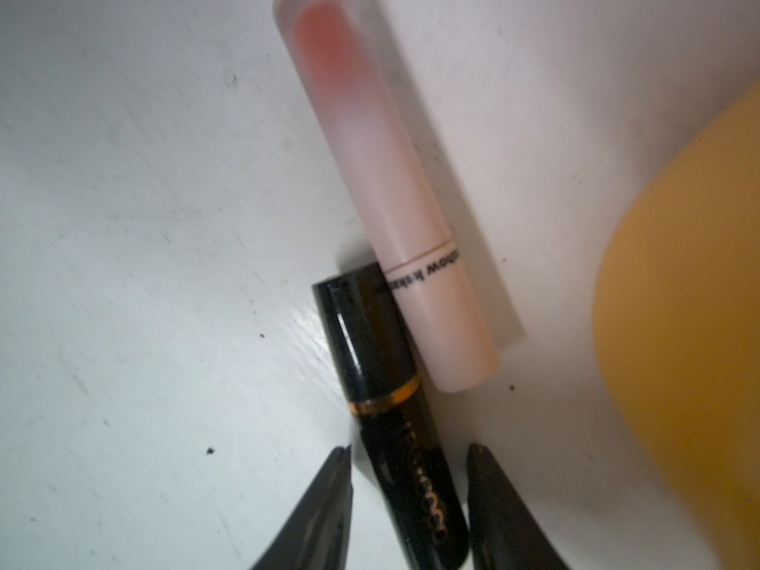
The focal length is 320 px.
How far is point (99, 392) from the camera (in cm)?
10.9
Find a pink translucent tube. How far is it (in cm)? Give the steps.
Location: (407, 230)
Opposite edges: (354, 203), (423, 173)
Span in pixels = sqrt((423 - 354)^2 + (203 - 173)^2) = 75 px
True span: about 1.7 cm
Distance = focal length * true span / span in pixels = 320 * 1.7 / 75 = 7.3 cm
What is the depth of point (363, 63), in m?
0.07
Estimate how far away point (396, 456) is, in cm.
7.7
